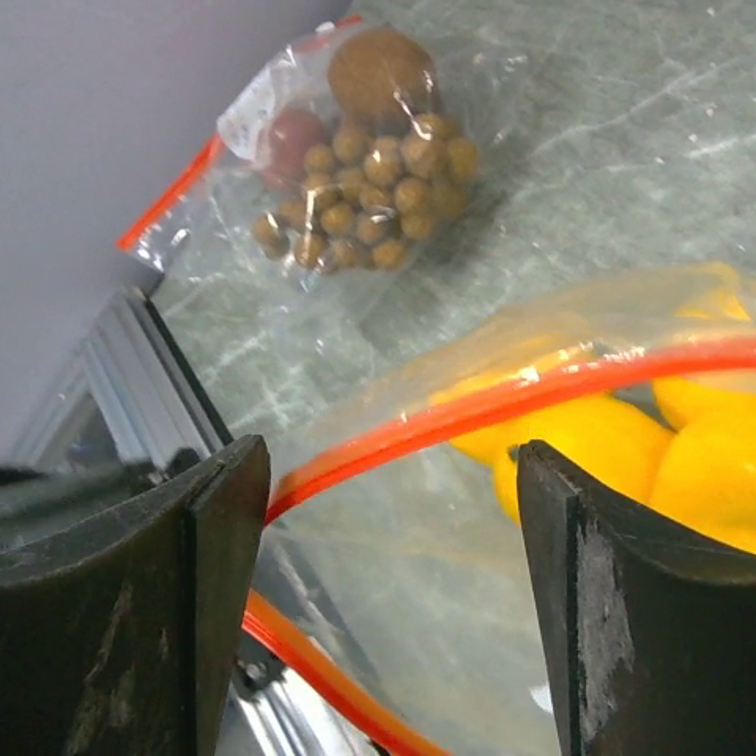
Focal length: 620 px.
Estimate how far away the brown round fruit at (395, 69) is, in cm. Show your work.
True size: about 6.1 cm
Endpoints: (337, 101), (427, 53)
Apparent size = sqrt((427 - 337)^2 + (101 - 53)^2) = 102 px
Distance = focal length * true size / apparent size = 620 * 6.1 / 102 = 37.1 cm
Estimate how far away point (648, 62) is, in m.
0.363
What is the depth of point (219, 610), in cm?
11.3
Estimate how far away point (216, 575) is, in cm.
11.2
